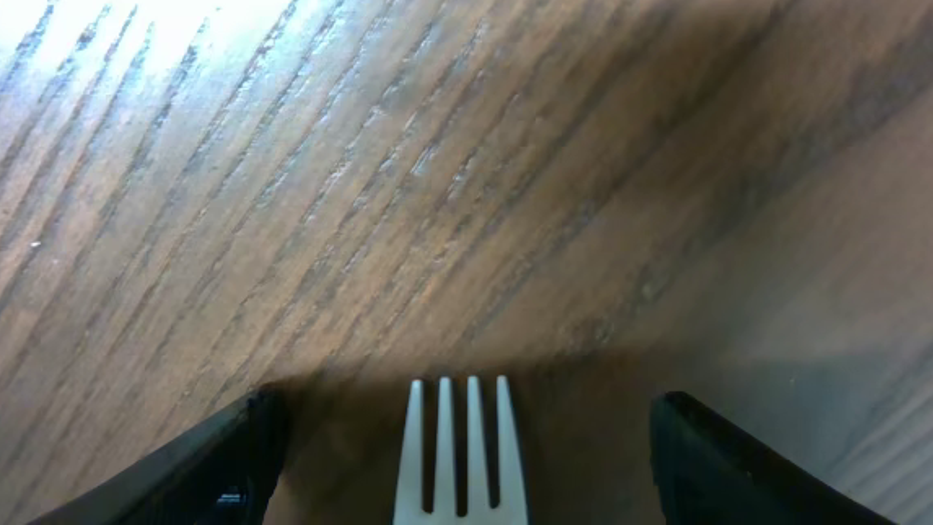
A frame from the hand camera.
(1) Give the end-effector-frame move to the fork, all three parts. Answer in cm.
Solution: Left by 0.8 cm / down by 1.0 cm / back by 0.6 cm
